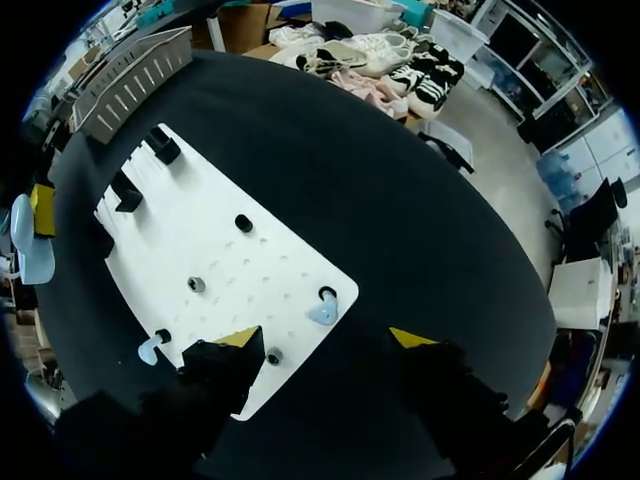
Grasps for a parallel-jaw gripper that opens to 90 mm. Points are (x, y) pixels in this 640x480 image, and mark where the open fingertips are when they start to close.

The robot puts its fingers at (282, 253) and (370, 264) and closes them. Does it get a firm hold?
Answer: No

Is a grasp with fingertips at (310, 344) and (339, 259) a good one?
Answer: Yes

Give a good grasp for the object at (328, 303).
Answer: [[277, 299], [366, 307]]

